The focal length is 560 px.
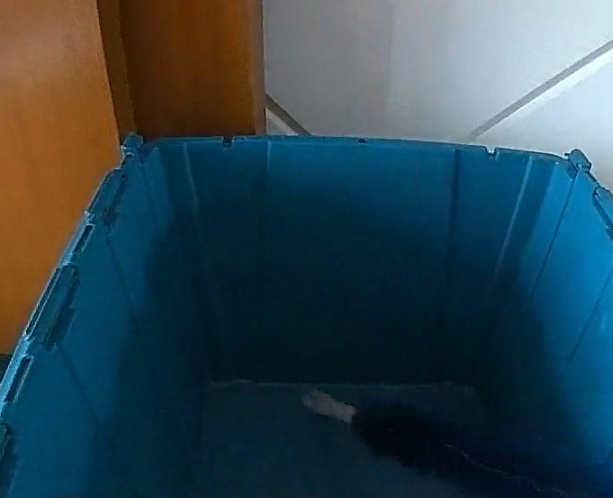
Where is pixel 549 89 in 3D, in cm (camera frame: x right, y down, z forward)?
(26.7, -18.7, 56.0)

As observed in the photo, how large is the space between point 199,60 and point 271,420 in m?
0.372

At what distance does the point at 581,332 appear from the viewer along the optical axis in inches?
15.65

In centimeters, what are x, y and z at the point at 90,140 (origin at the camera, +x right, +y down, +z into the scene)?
(-19.4, -10.4, 47.4)

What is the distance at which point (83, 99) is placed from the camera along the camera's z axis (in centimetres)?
45.0

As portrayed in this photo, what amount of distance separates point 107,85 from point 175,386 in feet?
0.894

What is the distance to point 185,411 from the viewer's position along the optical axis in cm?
49.5

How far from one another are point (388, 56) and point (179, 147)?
9.61 inches

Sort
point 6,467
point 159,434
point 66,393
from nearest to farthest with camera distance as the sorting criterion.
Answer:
point 6,467 → point 66,393 → point 159,434

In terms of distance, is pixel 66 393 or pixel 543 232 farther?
pixel 543 232

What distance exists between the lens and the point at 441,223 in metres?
0.504

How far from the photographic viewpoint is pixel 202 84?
0.493m

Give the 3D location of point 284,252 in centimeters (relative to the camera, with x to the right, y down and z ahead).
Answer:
(-2.0, 0.3, 52.2)

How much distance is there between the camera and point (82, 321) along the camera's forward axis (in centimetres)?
31.0

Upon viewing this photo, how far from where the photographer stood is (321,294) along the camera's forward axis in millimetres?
548

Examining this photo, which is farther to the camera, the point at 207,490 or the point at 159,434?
the point at 207,490

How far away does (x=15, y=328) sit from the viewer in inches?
24.87

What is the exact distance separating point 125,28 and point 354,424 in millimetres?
459

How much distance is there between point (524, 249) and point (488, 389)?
0.170 metres

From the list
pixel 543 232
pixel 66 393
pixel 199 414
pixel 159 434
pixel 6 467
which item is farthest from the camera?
pixel 199 414

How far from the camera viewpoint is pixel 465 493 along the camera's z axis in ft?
1.644

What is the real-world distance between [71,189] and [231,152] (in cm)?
16.7

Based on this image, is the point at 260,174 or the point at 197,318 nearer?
the point at 260,174
